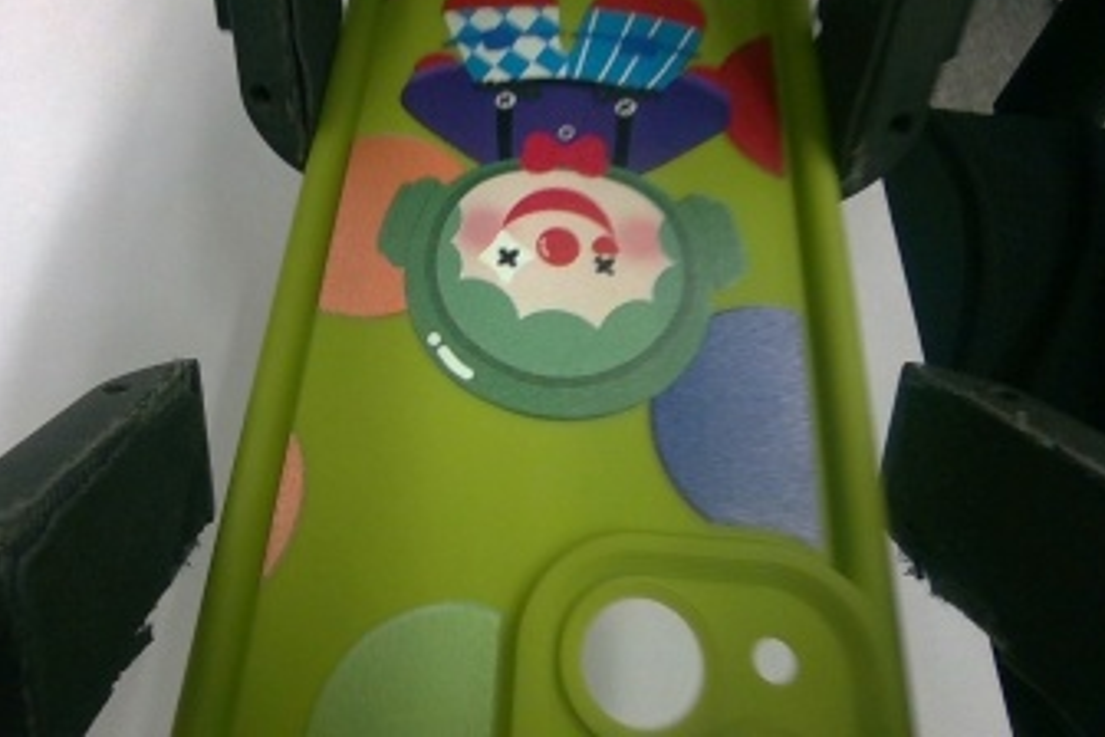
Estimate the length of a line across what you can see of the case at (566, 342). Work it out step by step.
Physical span ≈ 7.0 cm
Edge pixels: (268, 342), (859, 342)
Span in the image = 859 - 268 = 591 px
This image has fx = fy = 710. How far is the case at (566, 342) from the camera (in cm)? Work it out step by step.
Distance = focal length · physical span / span in the image = 710 · 7.0 / 591 = 8.4 cm
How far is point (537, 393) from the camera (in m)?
0.082
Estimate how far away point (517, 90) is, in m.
0.100
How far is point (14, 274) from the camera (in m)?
0.176
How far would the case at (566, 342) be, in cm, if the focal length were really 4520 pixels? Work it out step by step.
Distance = focal length · physical span / span in the image = 4520 · 7.0 / 591 = 53.5 cm
